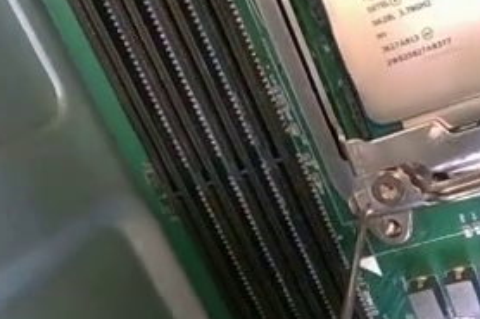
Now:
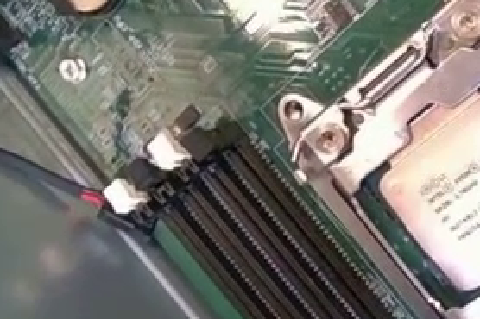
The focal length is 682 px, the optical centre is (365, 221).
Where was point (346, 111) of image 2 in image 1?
out of view
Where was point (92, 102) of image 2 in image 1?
out of view
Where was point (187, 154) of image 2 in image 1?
out of view
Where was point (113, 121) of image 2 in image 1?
out of view
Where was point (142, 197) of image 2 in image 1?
out of view
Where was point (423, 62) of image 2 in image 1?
out of view
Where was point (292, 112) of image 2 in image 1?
out of view
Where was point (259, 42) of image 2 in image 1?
out of view
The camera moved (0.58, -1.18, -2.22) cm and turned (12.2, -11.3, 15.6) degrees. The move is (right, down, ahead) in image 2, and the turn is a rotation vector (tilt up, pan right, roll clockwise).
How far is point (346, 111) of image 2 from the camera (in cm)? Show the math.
Match in image 1: out of view, so can't triangulate
Depth ~ 17.7 cm
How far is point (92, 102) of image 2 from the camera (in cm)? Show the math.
Match in image 1: out of view, so can't triangulate
Depth ~ 20.3 cm
